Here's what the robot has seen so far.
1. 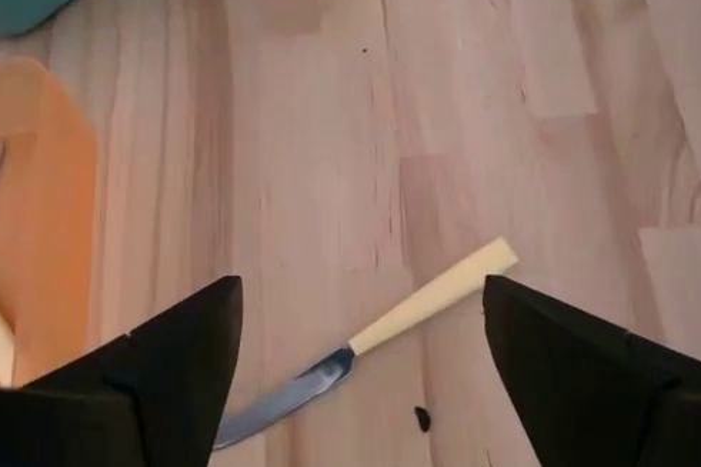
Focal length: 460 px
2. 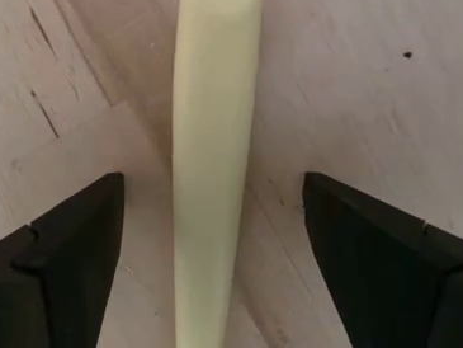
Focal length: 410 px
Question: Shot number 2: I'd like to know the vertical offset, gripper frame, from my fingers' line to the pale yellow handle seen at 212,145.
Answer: up by 1.7 cm

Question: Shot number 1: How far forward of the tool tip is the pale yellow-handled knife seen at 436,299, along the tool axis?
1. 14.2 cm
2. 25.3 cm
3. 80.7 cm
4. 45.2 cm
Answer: 1. 14.2 cm

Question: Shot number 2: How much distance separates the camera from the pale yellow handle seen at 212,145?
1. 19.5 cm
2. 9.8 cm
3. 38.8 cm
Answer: 2. 9.8 cm

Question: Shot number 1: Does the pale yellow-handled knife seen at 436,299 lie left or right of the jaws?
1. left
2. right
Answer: 2. right

